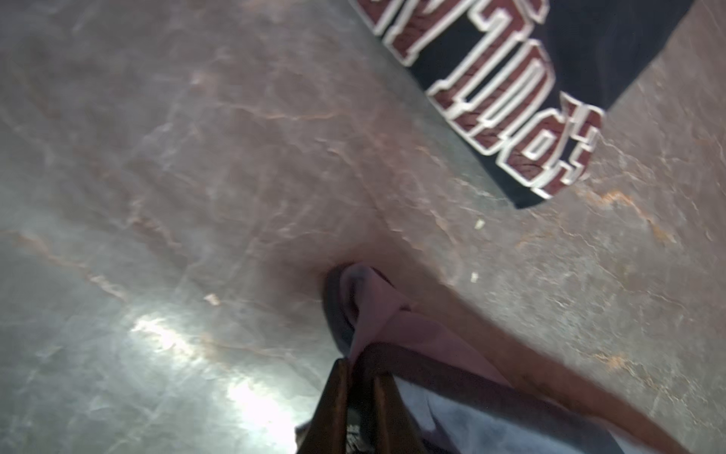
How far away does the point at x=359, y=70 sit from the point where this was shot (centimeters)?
Close to 12.7 cm.
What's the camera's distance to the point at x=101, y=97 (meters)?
Approximately 0.098 m.
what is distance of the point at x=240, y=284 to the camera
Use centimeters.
Looks like 11.4 cm.
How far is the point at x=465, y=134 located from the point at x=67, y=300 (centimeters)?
Around 18.3 cm.
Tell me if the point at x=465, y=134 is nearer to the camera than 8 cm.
Nope
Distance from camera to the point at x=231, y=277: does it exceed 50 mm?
Yep
